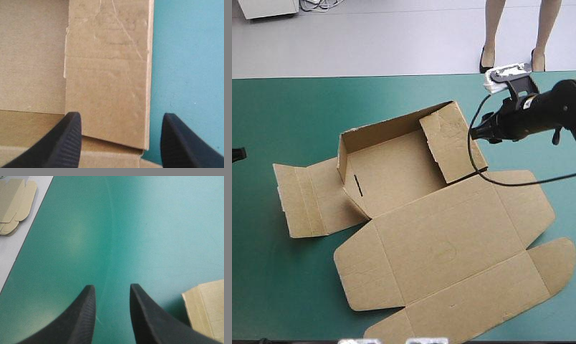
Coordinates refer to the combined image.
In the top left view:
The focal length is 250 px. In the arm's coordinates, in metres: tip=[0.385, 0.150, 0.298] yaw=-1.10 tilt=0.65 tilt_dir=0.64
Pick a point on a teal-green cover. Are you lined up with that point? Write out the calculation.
Teal-green cover: pixel (209, 56)
Where the gripper would land if it went straight down: (138, 134)
Offset right in the image ≈ 0.098 m
Offset up in the image ≈ 0.106 m
Image right, in the arm's axes = (cos(yaw), sin(yaw)) = (cos(-1.10), sin(-1.10)) = (0.454, -0.891)
Image up, in the arm's axes = (-sin(yaw), cos(yaw)) = (0.891, 0.454)
Move = offset right × image right + offset up × image up = 0.098 × (0.454, -0.891) + 0.106 × (0.891, 0.454) = (0.139, -0.039) m
New position = tip + move = (0.385, 0.150) + (0.139, -0.039) = (0.524, 0.111) m
Distance to move = √(0.139² + (-0.039)²) = 0.144 m
Lined up (within 0.02 m)? 0.144 ≥ 0.02, so no
